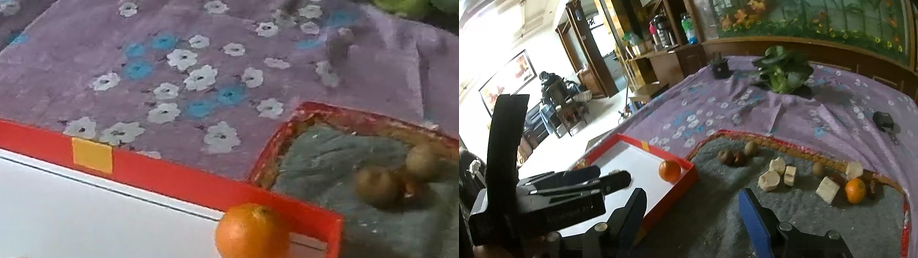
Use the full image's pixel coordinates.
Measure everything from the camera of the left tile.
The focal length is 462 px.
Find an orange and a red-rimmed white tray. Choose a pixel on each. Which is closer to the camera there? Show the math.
Orange: at (253, 239), depth ≈ 20.2 cm
Red-rimmed white tray: at (143, 171), depth ≈ 23.8 cm
Comparison: 20.2 < 23.8
Closer to the camera: orange
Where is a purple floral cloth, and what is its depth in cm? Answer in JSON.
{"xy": [203, 54], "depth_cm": 35.0}
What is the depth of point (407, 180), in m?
0.254
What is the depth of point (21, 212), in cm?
23.7
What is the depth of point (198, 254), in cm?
22.7
